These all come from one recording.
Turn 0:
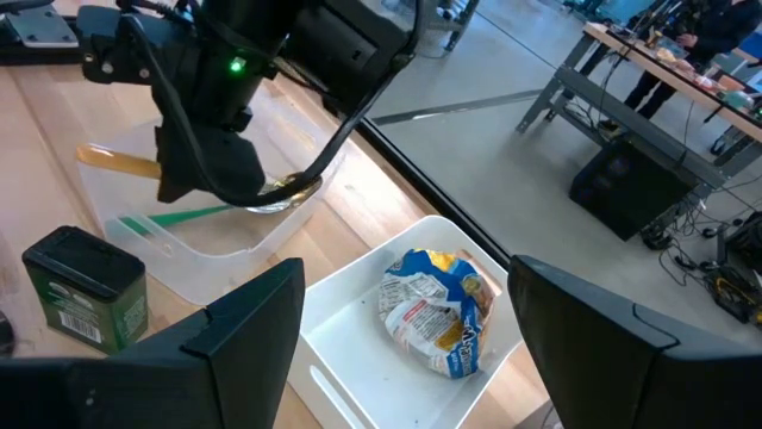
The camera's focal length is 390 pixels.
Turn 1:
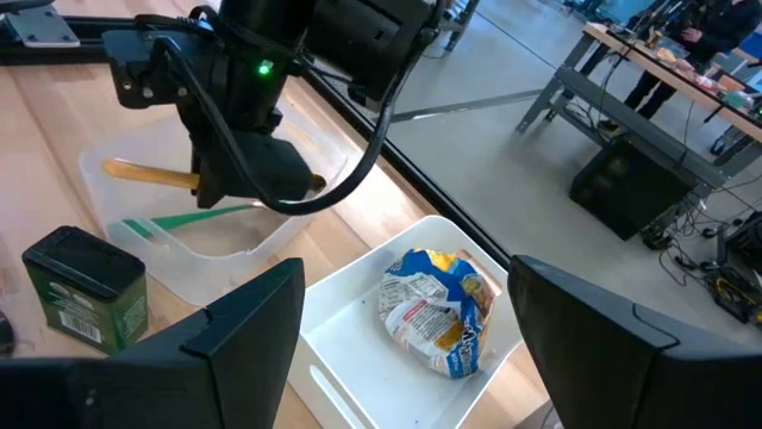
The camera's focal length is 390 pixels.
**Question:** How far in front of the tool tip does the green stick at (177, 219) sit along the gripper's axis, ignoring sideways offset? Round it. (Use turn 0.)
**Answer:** Moving straight along its axis, the tool tip reaches the level of the green stick at (177, 219) after 24 cm.

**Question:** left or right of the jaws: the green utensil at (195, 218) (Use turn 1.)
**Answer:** For alignment with the green utensil at (195, 218), the direction of travel is left.

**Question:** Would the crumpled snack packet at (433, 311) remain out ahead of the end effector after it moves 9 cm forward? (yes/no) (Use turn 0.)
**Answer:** yes

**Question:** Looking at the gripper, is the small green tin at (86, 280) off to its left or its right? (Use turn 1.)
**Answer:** With respect to the fingers, the small green tin at (86, 280) is located on the left.

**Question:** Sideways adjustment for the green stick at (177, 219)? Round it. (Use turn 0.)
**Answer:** The off-center distance of the green stick at (177, 219) from the gripper centerline is 20 cm to the left.

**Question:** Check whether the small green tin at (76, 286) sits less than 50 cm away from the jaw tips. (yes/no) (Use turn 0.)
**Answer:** yes

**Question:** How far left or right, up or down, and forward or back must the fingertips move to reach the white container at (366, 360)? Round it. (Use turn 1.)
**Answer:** The displacement from the fingertips to the white container at (366, 360) in the end-effector frame is 2 cm to the left, 18 cm down and 17 cm forward.

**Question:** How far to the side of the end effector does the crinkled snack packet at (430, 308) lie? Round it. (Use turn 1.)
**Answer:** The left/right gap between the gripper fingers and the crinkled snack packet at (430, 308) measures 3 cm to the right.

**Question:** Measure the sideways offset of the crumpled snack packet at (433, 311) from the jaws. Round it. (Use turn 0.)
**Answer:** The left/right gap between the gripper fingers and the crumpled snack packet at (433, 311) measures 3 cm to the right.

